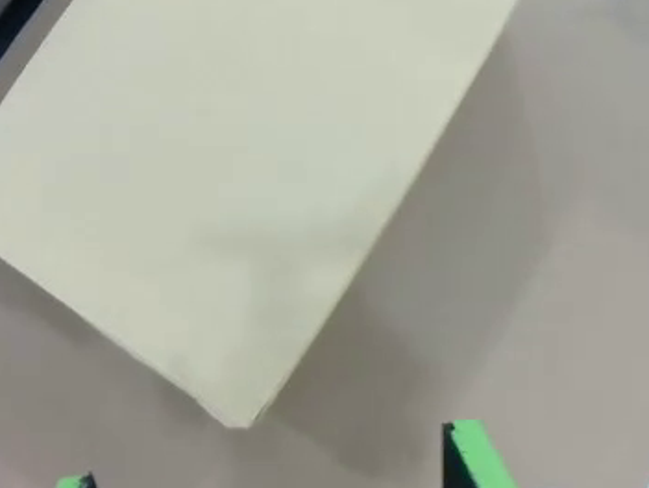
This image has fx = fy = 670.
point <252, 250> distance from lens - 13.3 inches.
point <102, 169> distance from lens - 13.3 inches.
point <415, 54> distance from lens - 13.9 inches.
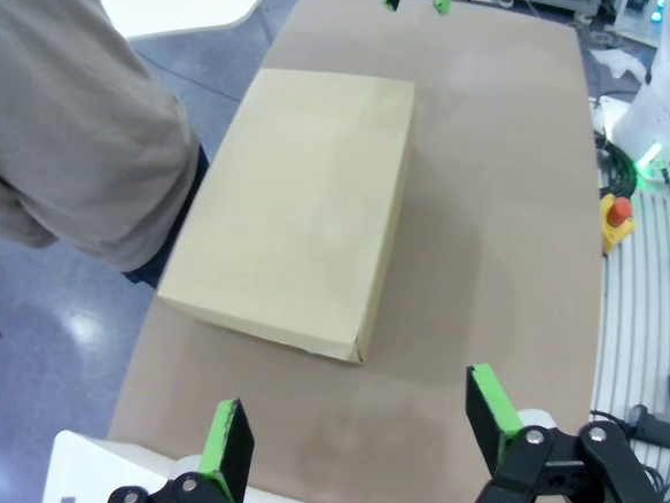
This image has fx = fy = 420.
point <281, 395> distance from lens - 18.9 inches.
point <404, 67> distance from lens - 26.3 inches.
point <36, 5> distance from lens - 14.3 inches.
